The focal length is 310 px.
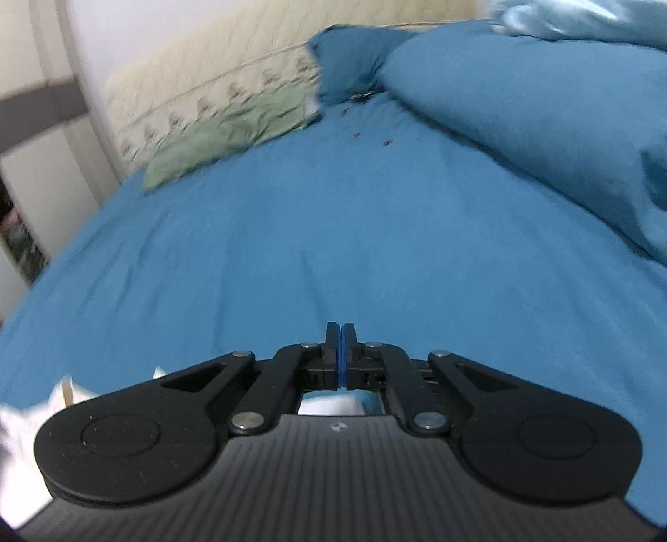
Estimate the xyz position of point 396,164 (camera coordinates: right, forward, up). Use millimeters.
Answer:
(86, 441, 148)

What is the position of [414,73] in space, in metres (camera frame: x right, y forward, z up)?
(0.152, 0.523, 0.380)

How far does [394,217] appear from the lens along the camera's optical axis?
1.105 feet

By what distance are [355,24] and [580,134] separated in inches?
46.37

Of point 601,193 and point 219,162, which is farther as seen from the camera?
point 219,162

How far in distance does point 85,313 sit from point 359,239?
1.529 ft

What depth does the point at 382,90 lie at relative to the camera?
0.910 m

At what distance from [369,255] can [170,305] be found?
0.243m

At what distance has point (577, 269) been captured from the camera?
0.650 ft

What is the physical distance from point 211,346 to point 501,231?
0.954 ft

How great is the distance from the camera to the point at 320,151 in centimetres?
58.5

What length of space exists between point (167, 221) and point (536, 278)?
616mm

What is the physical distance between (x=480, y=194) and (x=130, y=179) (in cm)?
131.3

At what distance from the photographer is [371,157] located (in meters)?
0.488

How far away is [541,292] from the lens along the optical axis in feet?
0.656

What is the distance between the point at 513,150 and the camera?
1.038ft

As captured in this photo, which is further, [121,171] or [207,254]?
[121,171]

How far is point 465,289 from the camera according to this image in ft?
0.761

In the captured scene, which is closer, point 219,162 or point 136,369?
point 136,369

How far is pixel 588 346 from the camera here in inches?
6.08

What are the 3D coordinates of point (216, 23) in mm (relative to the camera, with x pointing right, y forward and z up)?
(-512, 956, 1020)

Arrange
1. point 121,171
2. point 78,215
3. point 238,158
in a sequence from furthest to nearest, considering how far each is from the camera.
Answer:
point 121,171
point 78,215
point 238,158

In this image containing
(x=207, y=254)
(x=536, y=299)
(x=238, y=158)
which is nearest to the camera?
(x=536, y=299)
